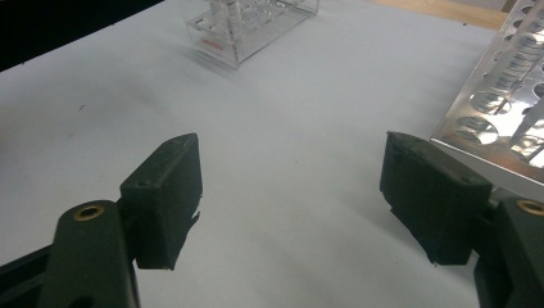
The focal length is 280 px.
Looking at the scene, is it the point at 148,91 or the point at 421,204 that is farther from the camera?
the point at 148,91

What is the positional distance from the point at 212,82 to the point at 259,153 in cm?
11.3

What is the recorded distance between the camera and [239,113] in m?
0.264

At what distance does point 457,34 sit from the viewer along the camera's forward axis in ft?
1.042

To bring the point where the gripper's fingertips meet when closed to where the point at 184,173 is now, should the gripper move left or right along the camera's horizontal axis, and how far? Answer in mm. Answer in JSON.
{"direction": "left", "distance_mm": 35}

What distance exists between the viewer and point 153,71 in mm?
320

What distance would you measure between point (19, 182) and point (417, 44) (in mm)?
409

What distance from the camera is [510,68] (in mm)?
158

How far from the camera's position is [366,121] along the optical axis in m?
0.244

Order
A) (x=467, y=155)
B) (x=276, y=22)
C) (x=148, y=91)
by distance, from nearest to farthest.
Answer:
1. (x=467, y=155)
2. (x=148, y=91)
3. (x=276, y=22)

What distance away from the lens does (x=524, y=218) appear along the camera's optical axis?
6.1 cm

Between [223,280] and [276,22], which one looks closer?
[223,280]

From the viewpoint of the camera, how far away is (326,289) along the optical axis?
0.532 ft

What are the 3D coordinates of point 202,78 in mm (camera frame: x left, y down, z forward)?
(76, -81, 303)

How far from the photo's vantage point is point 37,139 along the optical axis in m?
0.263

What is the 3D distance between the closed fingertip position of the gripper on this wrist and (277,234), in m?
0.087

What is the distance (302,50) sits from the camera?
1.055 feet

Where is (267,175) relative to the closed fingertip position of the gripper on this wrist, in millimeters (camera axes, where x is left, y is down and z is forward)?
(12, 10, 104)

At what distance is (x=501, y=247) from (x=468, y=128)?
91mm

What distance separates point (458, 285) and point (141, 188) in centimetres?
17.8

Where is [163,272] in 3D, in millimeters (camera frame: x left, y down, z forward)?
(68, 75, 176)

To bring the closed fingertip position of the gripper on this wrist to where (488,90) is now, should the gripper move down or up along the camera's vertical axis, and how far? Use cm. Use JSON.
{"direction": "up", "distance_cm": 4.1}

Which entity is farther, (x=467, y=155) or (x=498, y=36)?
(x=498, y=36)

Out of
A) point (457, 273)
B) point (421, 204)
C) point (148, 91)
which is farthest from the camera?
point (148, 91)

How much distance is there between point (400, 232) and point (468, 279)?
0.138 ft

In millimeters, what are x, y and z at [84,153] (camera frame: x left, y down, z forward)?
(167, 0, 247)

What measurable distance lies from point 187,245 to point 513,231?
17.2 cm
